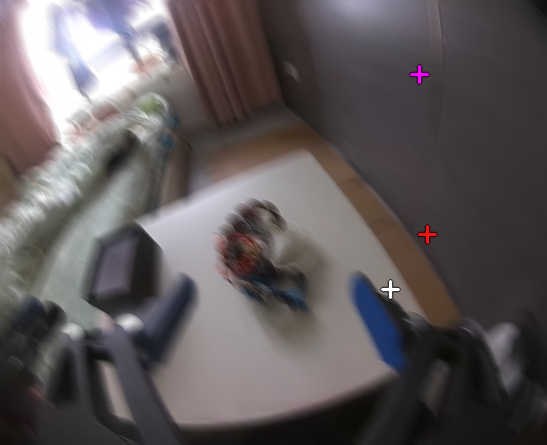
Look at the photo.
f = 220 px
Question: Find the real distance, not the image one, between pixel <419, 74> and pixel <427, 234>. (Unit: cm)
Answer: 48.1 cm

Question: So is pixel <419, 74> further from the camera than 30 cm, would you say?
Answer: Yep

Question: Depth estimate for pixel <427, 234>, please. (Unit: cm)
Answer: 59.1 cm

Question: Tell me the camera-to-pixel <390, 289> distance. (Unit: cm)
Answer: 20.0 cm

